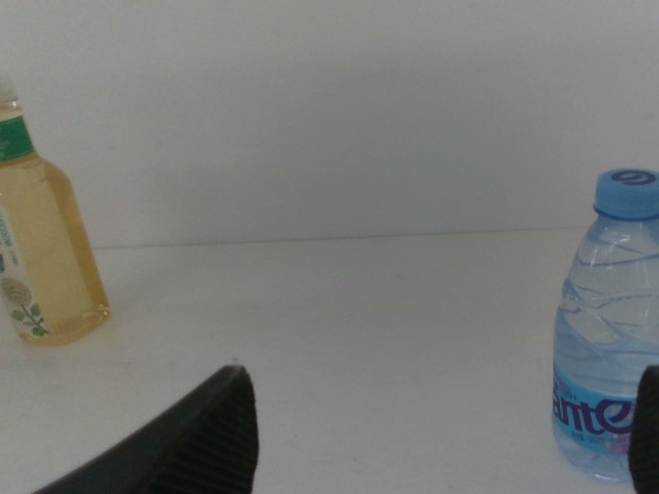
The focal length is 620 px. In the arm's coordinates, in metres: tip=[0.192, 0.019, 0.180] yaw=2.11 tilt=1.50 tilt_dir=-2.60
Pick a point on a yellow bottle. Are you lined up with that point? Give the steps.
Yellow bottle: at (22, 235)
Spot straight below the gripper: below the image
Offset right in the image ≈ -0.297 m
Offset up in the image ≈ 0.323 m
Image right, in the arm's axes = (cos(yaw), sin(yaw)) = (cos(2.11), sin(2.11)) = (-0.513, 0.858)
Image up, in the arm's axes = (-sin(yaw), cos(yaw)) = (-0.858, -0.513)
Move = offset right × image right + offset up × image up = -0.297 × (-0.513, 0.858) + 0.323 × (-0.858, -0.513) = (-0.125, -0.421) m
Target = tip + move = (0.192, 0.019) + (-0.125, -0.421) = (0.067, -0.402) m
Distance to move = √((-0.125)² + (-0.421)²) = 0.439 m
Lined up (within 0.02 m)? 0.439 ≥ 0.02, so no
